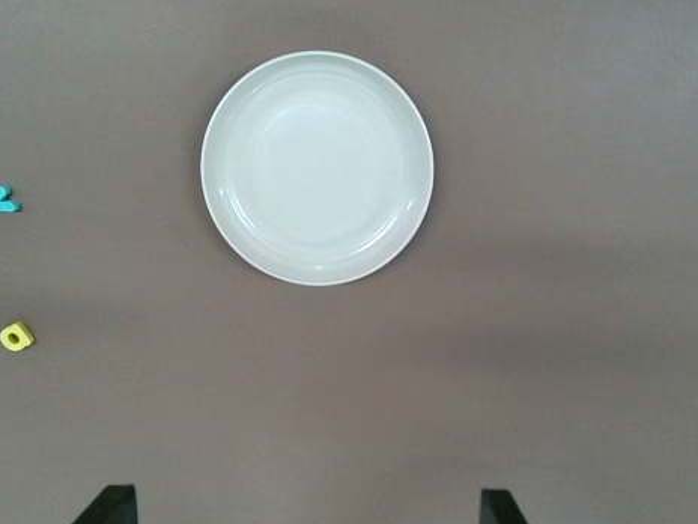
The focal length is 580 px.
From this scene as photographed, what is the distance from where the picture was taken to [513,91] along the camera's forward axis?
0.512 meters

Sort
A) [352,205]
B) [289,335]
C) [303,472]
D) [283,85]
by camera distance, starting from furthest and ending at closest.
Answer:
[303,472] → [289,335] → [352,205] → [283,85]

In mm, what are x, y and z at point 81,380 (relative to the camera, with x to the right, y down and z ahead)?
(-266, 118, 573)

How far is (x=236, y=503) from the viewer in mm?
619

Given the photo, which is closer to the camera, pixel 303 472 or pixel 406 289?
pixel 406 289

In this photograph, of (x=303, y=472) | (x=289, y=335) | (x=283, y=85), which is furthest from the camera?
(x=303, y=472)

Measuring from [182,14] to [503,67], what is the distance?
0.893ft

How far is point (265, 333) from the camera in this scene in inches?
22.27

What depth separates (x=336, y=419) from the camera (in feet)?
1.948

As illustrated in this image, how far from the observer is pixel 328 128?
510mm

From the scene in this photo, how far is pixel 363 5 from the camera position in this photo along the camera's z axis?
49.0 centimetres

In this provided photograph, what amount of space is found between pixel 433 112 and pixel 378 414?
0.991ft

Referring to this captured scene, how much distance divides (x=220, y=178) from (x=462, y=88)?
8.81 inches

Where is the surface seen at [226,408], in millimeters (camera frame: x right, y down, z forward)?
(-125, 150, 587)

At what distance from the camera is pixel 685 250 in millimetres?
557

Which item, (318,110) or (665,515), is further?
(665,515)

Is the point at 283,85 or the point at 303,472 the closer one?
the point at 283,85

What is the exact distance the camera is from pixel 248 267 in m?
0.548

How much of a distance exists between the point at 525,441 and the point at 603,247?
0.720 feet

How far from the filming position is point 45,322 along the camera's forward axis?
1.823 feet

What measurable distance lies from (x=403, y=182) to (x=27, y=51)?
0.334 meters

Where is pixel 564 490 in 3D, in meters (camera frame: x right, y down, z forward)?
(0.238, 0.252, 0.628)

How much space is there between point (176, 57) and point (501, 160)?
0.967 feet
